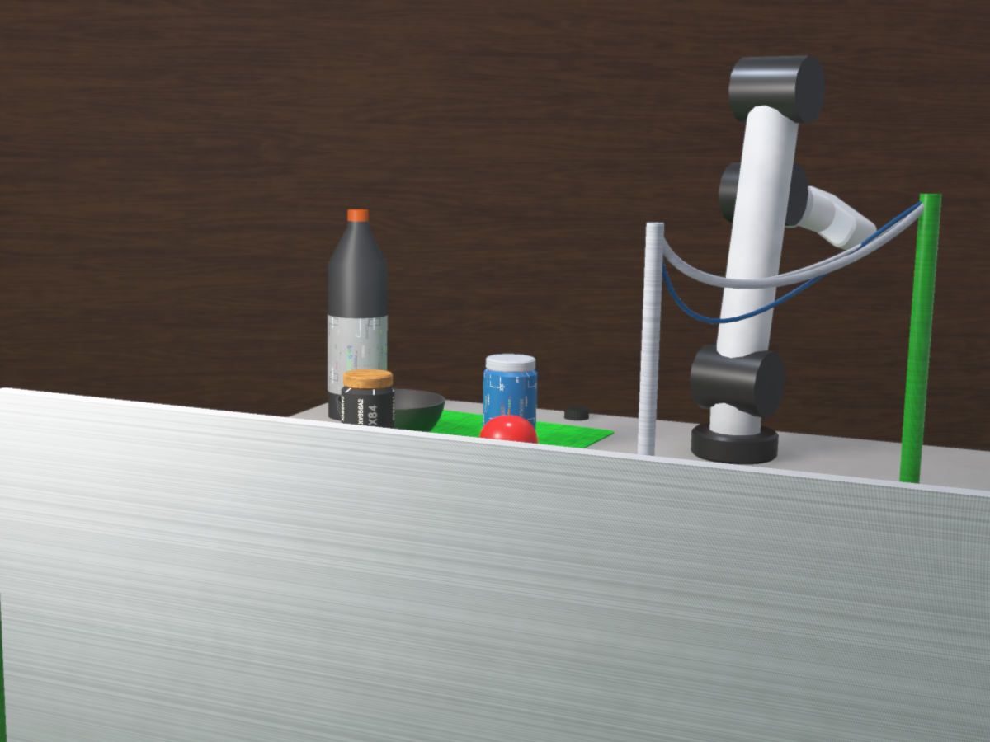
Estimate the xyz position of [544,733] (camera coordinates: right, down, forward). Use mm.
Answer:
(46, 339, 1246)

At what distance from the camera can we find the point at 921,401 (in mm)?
1504

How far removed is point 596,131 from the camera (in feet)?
14.34

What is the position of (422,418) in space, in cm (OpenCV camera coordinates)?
(-9.7, 6.4, 178.5)

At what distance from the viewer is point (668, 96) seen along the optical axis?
4388 millimetres

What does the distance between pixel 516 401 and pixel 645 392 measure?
32.8 cm

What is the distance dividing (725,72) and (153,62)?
6.038 ft

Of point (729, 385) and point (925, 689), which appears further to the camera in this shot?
point (729, 385)

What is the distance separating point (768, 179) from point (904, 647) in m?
0.80

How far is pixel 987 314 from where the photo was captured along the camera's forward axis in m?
4.70

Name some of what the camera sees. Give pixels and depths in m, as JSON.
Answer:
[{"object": "cap", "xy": [577, 413], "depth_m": 2.017}]

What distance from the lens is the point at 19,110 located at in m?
4.08

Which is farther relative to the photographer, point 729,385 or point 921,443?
point 729,385

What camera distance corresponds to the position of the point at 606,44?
4.33 meters

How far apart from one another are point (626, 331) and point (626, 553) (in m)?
3.34

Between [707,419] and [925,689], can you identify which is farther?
[707,419]

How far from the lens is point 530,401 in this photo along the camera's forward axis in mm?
1760

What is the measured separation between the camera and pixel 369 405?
154.8cm
